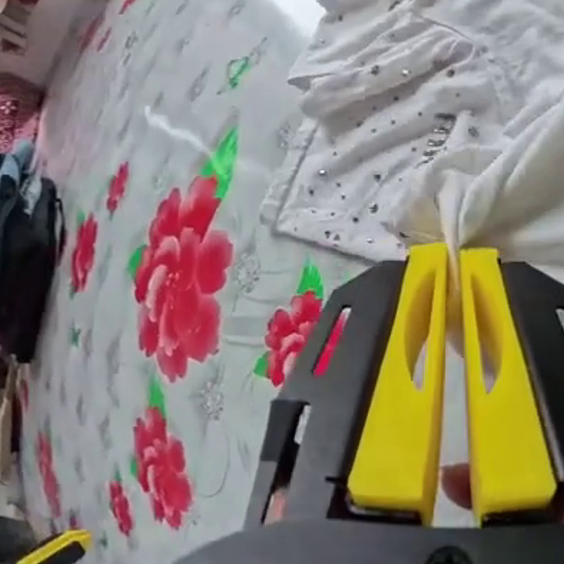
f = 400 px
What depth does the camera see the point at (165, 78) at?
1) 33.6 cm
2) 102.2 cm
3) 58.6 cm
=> 3) 58.6 cm
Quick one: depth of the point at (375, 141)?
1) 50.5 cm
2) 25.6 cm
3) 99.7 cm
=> 2) 25.6 cm
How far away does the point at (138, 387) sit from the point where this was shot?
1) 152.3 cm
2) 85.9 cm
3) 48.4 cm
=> 3) 48.4 cm
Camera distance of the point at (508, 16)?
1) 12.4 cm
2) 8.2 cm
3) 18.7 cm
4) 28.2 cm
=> 3) 18.7 cm
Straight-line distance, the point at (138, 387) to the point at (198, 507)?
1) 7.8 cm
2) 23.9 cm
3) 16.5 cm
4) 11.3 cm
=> 3) 16.5 cm
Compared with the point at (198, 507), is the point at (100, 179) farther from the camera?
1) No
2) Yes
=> 2) Yes
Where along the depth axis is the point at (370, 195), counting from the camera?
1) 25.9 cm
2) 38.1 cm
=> 1) 25.9 cm
